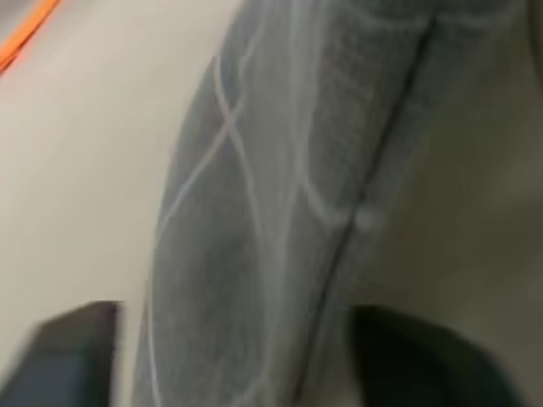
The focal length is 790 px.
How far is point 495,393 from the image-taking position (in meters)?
0.074

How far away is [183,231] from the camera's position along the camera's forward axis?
4.90 inches

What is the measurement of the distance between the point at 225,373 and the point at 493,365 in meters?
0.032

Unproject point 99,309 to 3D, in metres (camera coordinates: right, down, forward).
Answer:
(-0.023, 0.014, 0.100)

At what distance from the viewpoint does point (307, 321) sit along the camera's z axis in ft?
0.251

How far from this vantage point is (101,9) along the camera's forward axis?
0.400m

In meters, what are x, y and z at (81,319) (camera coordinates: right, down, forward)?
(-0.024, 0.014, 0.094)

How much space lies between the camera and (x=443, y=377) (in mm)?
75

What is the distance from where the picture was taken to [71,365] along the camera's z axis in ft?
0.244

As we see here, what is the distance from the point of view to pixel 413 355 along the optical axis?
7.9cm

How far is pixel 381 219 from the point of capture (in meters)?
0.070

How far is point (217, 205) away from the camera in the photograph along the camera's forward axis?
11.8cm

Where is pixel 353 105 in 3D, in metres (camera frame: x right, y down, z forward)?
(0.006, -0.008, 0.065)

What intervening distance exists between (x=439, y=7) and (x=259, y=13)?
0.186 ft
